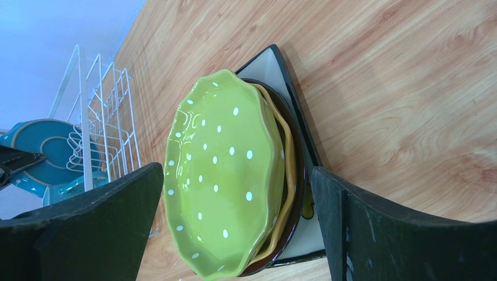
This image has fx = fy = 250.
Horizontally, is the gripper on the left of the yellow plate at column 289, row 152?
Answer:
Yes
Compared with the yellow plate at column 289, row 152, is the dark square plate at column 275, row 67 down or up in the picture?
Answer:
up
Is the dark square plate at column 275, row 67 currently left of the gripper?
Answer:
No
